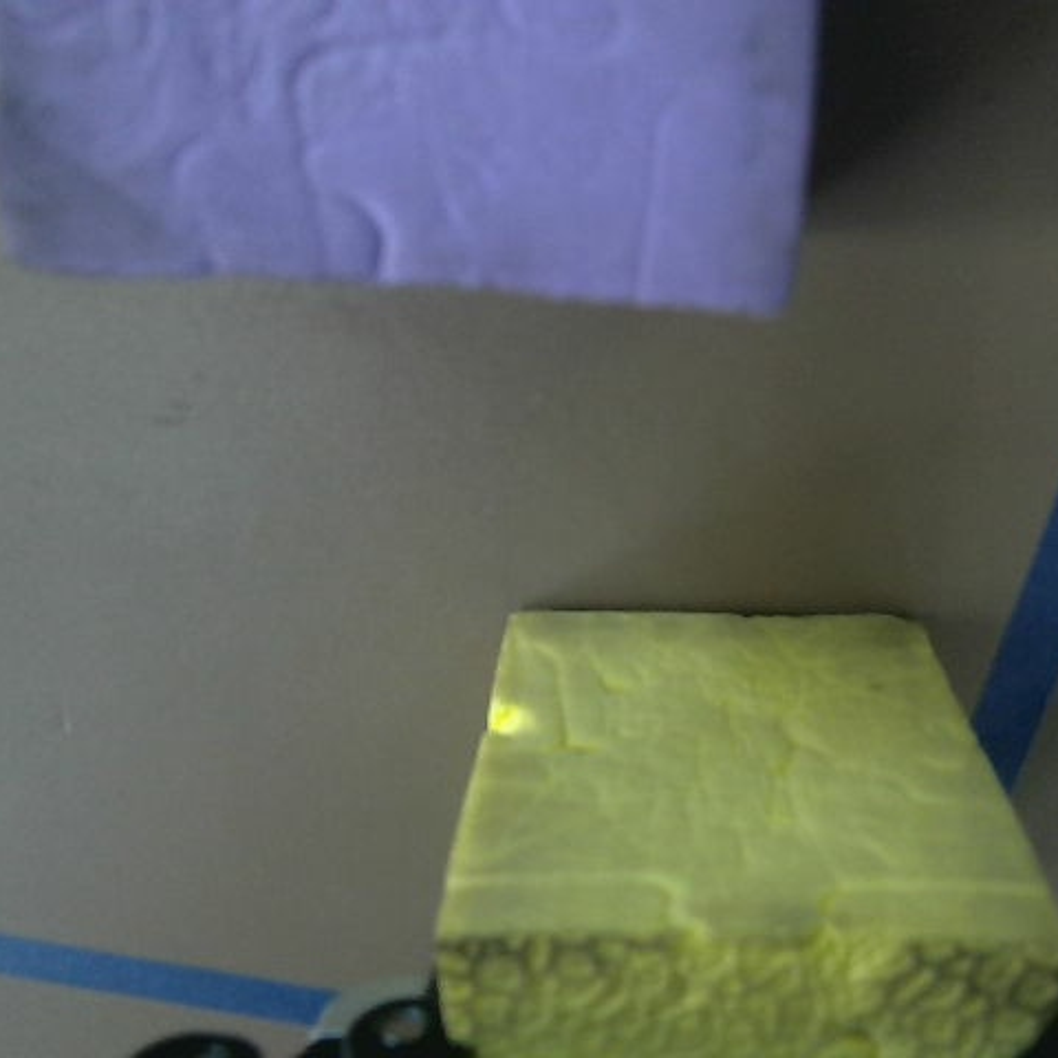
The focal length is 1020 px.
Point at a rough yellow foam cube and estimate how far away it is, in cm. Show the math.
Location: (746, 849)
Endpoints: (457, 834), (1023, 834)
Size in the image = 1023 - 457 = 566 px
Actual size ≈ 5.9 cm
Distance = focal length × actual size / size in the image = 1020 × 5.9 / 566 = 10.6 cm
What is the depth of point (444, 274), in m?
0.076
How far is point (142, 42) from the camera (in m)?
0.070
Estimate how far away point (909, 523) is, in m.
0.145
